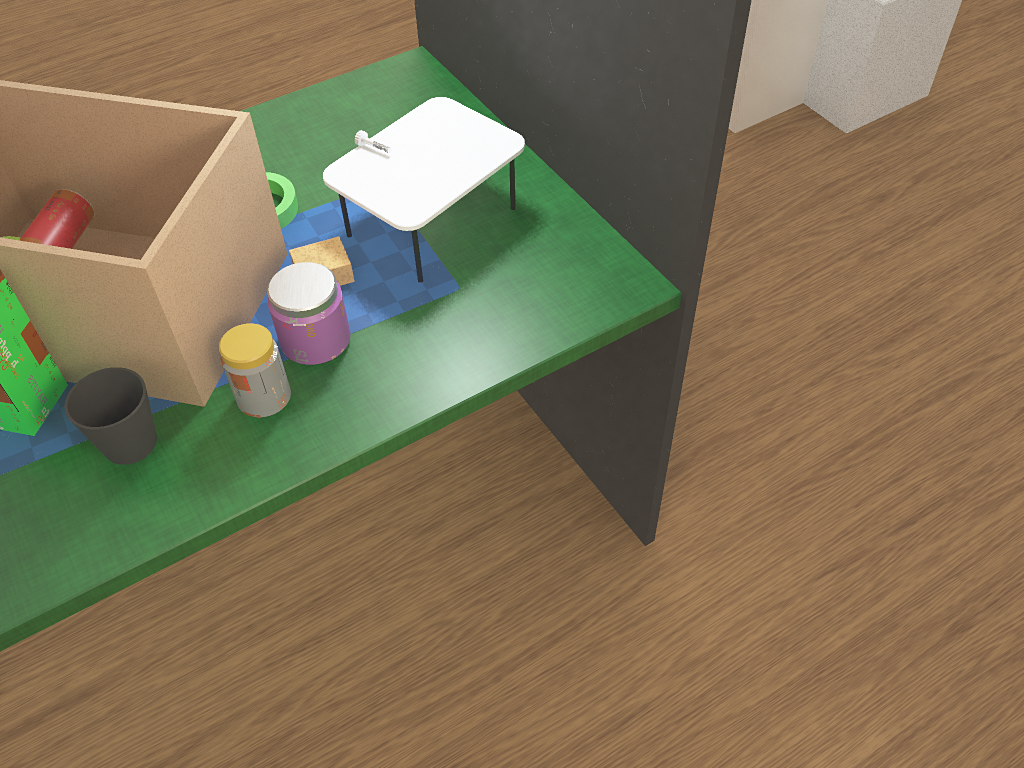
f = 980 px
For the jar seen at 254,370 versus the bolt seen at 364,140, closer to the camera is the jar.
Of the surface at 779,129 and the surface at 512,149, the more distant from the viewpoint is the surface at 779,129.
Looking through the camera, the cup seen at 110,406 is about 109.5 centimeters away.
Measured in 3D, the distance from the jar seen at 254,370 to the cup seen at 110,406 is 17.7 centimeters.
